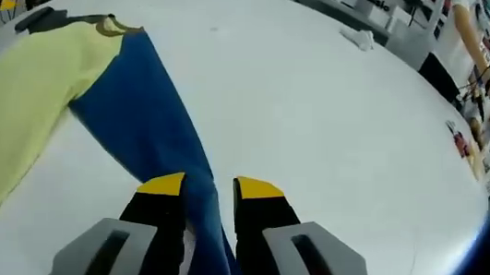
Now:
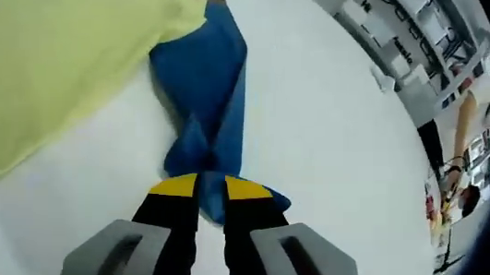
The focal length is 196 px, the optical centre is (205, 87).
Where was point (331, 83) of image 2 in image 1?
[287, 65]
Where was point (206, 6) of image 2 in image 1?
[122, 41]
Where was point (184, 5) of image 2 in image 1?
[100, 49]
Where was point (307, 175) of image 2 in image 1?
hidden
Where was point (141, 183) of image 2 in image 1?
[65, 224]
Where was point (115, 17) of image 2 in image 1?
[42, 84]
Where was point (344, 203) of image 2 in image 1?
[335, 202]
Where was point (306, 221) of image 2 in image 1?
hidden
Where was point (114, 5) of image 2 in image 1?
[42, 72]
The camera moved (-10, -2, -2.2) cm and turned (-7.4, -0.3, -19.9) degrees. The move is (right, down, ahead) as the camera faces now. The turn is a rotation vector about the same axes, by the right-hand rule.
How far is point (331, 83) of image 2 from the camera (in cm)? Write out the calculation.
Match in image 1: (287, 65)
Lens distortion: too large to triangulate
Depth by eye ≈ 34.3 cm
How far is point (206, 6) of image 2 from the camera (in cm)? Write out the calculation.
Match in image 1: (122, 41)
Lens distortion: too large to triangulate
Depth by eye ≈ 31.6 cm
